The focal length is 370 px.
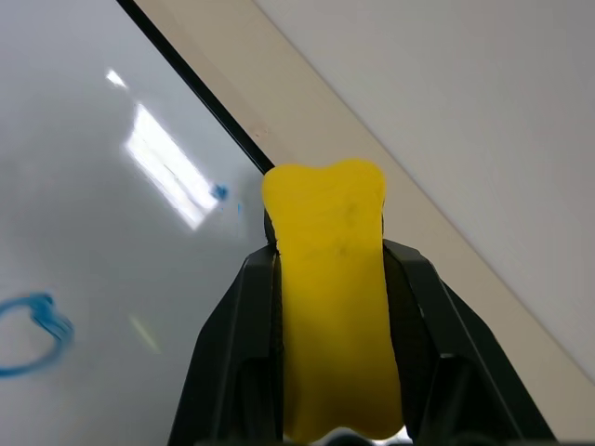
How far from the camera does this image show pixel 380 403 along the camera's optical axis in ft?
0.246

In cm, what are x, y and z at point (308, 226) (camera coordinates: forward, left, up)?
(9.0, -0.4, -0.1)

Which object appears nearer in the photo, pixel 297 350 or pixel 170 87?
pixel 297 350

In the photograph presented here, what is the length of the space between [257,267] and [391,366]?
3.6cm

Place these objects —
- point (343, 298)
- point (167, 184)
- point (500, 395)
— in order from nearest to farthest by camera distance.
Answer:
point (500, 395) < point (343, 298) < point (167, 184)

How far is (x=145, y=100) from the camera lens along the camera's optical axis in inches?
4.66

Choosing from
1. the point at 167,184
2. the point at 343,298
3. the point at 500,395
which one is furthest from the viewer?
the point at 167,184

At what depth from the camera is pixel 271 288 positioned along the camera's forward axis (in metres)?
0.073

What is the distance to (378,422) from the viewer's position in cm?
7.4

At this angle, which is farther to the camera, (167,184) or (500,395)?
(167,184)

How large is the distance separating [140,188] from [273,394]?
0.079 meters

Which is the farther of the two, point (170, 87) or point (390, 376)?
point (170, 87)

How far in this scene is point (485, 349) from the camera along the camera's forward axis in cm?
6.3

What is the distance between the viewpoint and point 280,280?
0.083 metres

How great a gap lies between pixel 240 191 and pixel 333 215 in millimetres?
41

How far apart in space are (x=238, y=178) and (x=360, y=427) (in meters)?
0.081

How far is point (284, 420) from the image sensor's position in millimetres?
73

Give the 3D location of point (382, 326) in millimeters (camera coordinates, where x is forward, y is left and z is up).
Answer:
(81, -20, -23)

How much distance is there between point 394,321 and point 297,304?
21 millimetres

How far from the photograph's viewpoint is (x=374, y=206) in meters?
0.093

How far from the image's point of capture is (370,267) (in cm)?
8.7

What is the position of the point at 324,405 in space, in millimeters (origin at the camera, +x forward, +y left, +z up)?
(75, -7, -38)

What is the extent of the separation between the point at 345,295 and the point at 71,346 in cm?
8.1
